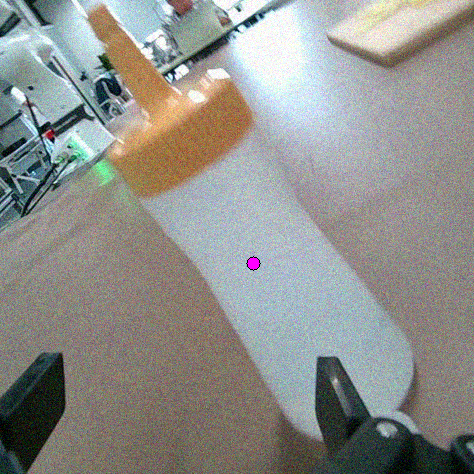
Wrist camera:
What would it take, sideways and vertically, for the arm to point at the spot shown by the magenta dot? 2.2 cm right and 4.2 cm up, then it's aligned.
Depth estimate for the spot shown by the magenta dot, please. 15.1 cm.
